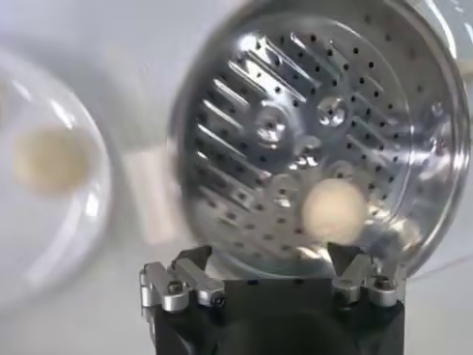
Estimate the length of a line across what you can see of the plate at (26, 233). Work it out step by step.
Physical span ~ 28.5 cm
Edges: (30, 64), (30, 295)
Apparent span = 295 - 64 = 231 px
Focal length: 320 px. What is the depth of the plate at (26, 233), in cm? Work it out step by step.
Distance from the camera = focal length * physical span / apparent span = 320 * 28.5 / 231 = 39.5 cm
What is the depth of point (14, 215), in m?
0.398
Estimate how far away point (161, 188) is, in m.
0.260
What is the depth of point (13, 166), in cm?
39.1
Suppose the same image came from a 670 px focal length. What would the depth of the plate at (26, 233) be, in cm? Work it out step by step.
Distance from the camera = focal length * physical span / apparent span = 670 * 28.5 / 231 = 82.7 cm
